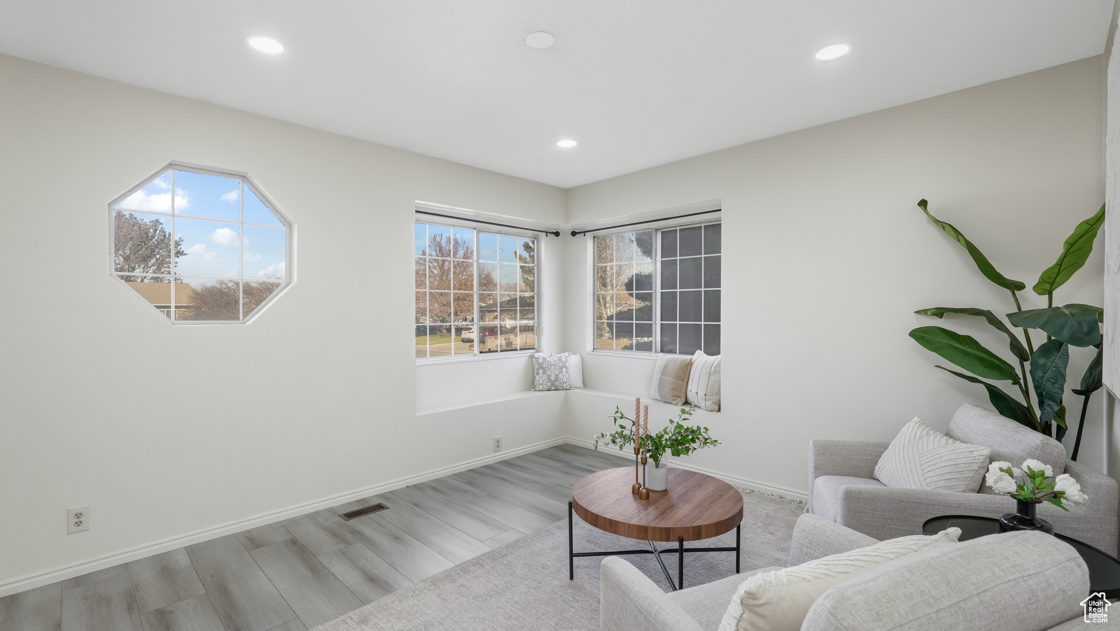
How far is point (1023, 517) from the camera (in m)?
1.633
